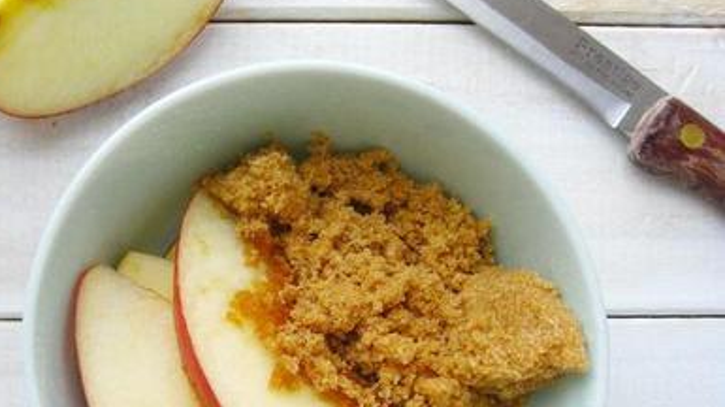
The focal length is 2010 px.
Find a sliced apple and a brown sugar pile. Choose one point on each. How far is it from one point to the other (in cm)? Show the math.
Sliced apple: pixel (247, 377), depth ≈ 43.2 cm
Brown sugar pile: pixel (394, 300), depth ≈ 43.7 cm
Gap across the image ≈ 3.6 cm
Depth gap = 43.7 − 43.2 = 0.5 cm
Total distance = √(gap across the image² + depth gap²) = √(3.6² + 0.5²) = 3.6 cm
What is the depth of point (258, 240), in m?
0.443
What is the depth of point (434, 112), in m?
0.439
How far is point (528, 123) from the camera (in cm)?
49.7
